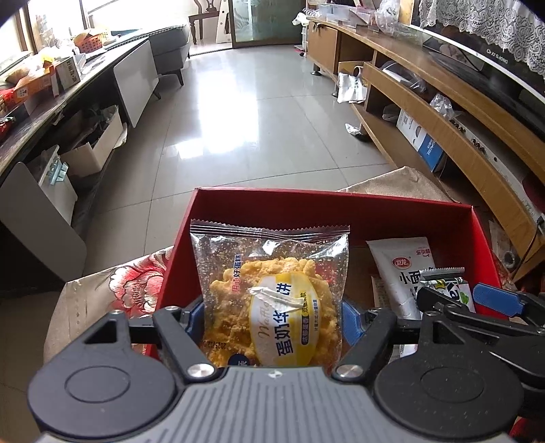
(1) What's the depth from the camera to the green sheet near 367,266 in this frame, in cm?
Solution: Not in this picture.
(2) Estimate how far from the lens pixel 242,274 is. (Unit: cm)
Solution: 13.5
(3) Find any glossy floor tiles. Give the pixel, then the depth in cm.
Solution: 218,112, 99.4 centimeters
